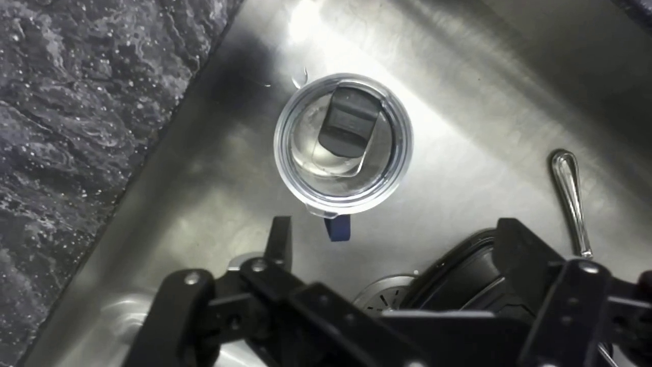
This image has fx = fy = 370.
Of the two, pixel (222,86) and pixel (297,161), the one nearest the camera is pixel (297,161).
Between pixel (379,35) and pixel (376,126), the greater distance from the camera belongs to pixel (379,35).
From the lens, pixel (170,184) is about 33.2 centimeters away.
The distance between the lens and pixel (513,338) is 8.7 centimeters.
